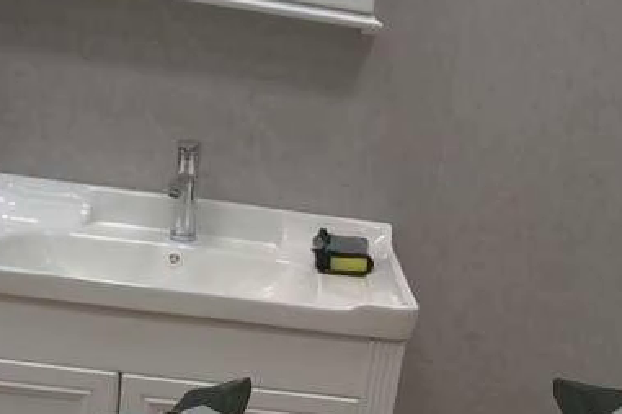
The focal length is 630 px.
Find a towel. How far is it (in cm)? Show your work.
Position in the image: (343, 255)
Edges: (313, 250), (371, 256)
Size in pixels = √((371 - 313)² + (256 - 250)²) = 58 px
Physical size ≈ 10.2 cm
Depth = focal length × physical size / size in pixels = 630 × 10.2 / 58 = 110.8 cm
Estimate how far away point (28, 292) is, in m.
0.781
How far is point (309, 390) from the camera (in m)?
0.844
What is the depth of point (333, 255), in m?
1.087
